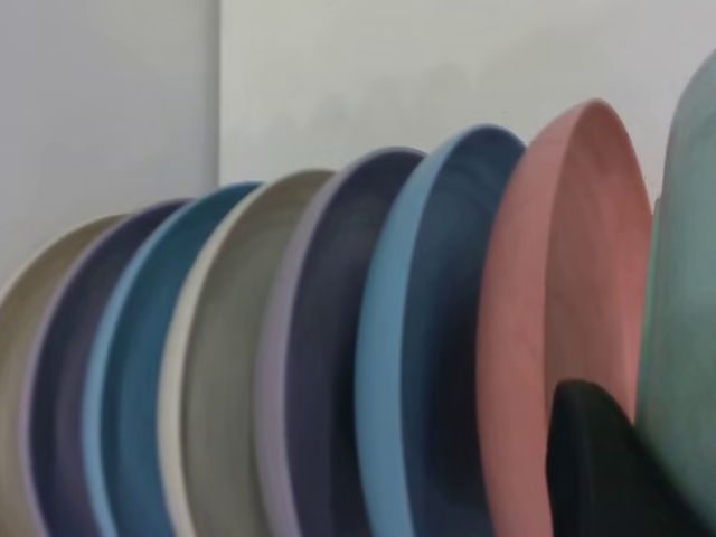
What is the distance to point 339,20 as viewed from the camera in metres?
0.444

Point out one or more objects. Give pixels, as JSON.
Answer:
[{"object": "salmon-pink plate", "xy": [559, 313]}, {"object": "green plate", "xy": [682, 335]}]

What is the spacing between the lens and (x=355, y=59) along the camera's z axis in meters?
0.436

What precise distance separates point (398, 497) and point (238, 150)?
34.1cm

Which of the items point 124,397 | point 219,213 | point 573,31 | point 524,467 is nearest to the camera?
point 524,467

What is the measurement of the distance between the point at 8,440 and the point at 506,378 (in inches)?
8.00

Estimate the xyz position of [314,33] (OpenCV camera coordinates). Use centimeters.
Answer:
(-3.3, -16.0, 45.2)

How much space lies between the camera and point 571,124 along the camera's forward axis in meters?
0.218

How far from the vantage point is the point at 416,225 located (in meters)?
0.198

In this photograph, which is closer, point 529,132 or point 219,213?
point 219,213

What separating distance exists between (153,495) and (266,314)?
3.06 inches

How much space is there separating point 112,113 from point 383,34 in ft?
0.562

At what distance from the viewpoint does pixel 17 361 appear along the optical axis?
279mm

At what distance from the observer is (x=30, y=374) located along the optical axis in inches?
9.69

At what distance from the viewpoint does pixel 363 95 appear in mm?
431

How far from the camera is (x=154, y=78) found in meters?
0.443

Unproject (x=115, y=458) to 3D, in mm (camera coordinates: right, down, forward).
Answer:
(-81, 59, 225)

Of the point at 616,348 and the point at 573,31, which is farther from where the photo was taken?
the point at 573,31
